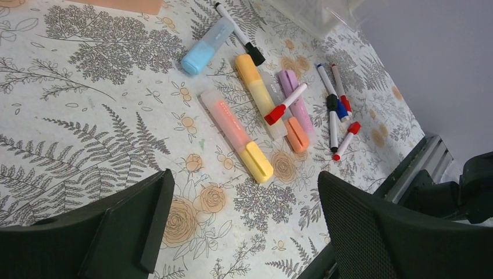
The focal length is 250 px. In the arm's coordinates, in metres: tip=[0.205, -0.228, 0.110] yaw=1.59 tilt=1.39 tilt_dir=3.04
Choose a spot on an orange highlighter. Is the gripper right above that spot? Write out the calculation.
Orange highlighter: pixel (257, 164)
Where the gripper would land: (184, 206)
Error right in the picture ~ 0.068 m
Error up in the picture ~ 0.051 m
Picture right, in the arm's axes = (cos(yaw), sin(yaw)) = (cos(1.59), sin(1.59)) = (-0.019, 1.000)
Picture up, in the arm's axes = (-sin(yaw), cos(yaw)) = (-1.000, -0.019)
Move = error right * picture right + error up * picture up = 0.068 * (-0.019, 1.000) + 0.051 * (-1.000, -0.019) = (-0.052, 0.067) m
New position = tip + move = (0.205, -0.228) + (-0.052, 0.067) = (0.153, -0.161) m
Distance to move = sqrt((-0.052)**2 + 0.067**2) = 0.085 m
Lined up (within 0.02 m)? 0.085 >= 0.02, so no
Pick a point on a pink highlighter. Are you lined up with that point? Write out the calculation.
Pink highlighter: pixel (286, 75)
Where the gripper would land: (184, 206)
Error right in the picture ~ 0.122 m
Error up in the picture ~ 0.199 m
Picture right, in the arm's axes = (cos(yaw), sin(yaw)) = (cos(1.59), sin(1.59)) = (-0.019, 1.000)
Picture up, in the arm's axes = (-sin(yaw), cos(yaw)) = (-1.000, -0.019)
Move = error right * picture right + error up * picture up = 0.122 * (-0.019, 1.000) + 0.199 * (-1.000, -0.019) = (-0.201, 0.118) m
New position = tip + move = (0.205, -0.228) + (-0.201, 0.118) = (0.004, -0.110) m
Distance to move = sqrt((-0.201)**2 + 0.118**2) = 0.233 m
Lined up (within 0.02 m)? 0.233 >= 0.02, so no
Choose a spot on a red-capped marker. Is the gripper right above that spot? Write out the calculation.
Red-capped marker: pixel (353, 129)
Where the gripper would land: (184, 206)
Error right in the picture ~ 0.268 m
Error up in the picture ~ 0.159 m
Picture right, in the arm's axes = (cos(yaw), sin(yaw)) = (cos(1.59), sin(1.59)) = (-0.019, 1.000)
Picture up, in the arm's axes = (-sin(yaw), cos(yaw)) = (-1.000, -0.019)
Move = error right * picture right + error up * picture up = 0.268 * (-0.019, 1.000) + 0.159 * (-1.000, -0.019) = (-0.164, 0.265) m
New position = tip + move = (0.205, -0.228) + (-0.164, 0.265) = (0.041, 0.037) m
Distance to move = sqrt((-0.164)**2 + 0.265**2) = 0.312 m
Lined up (within 0.02 m)? 0.312 >= 0.02, so no
